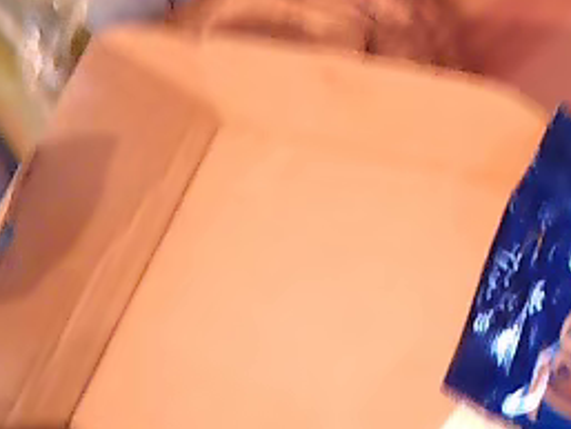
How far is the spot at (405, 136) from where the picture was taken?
40.6 centimetres.
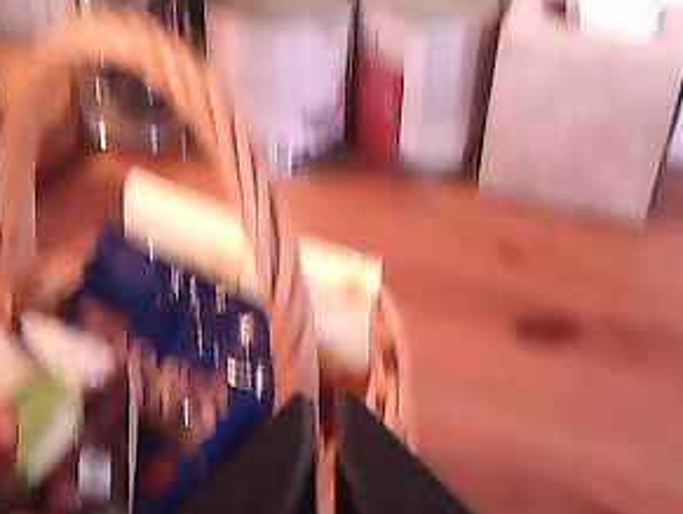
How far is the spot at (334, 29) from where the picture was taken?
67.8 centimetres.
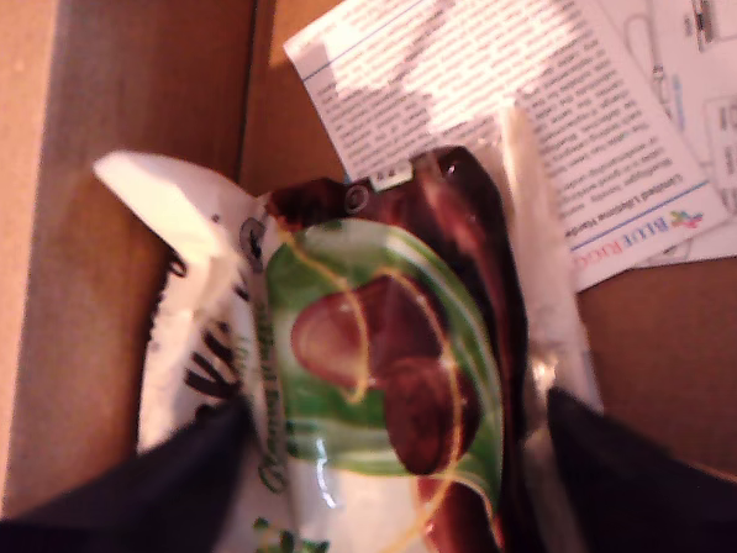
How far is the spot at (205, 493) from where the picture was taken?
10.7 centimetres.
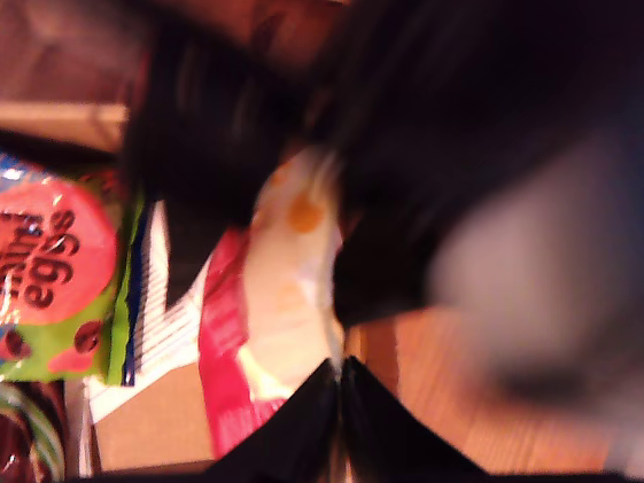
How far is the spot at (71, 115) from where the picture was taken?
18.7 centimetres.
